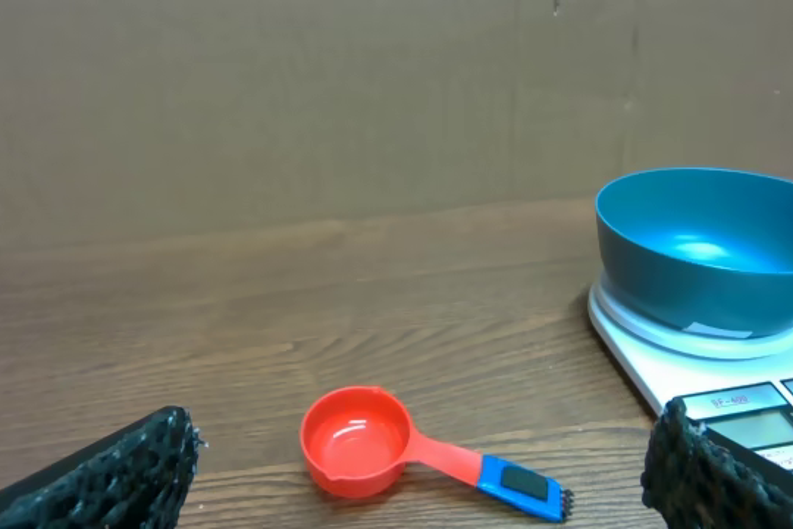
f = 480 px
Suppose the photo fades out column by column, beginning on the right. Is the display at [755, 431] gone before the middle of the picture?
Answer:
yes
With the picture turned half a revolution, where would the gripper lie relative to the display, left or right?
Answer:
right
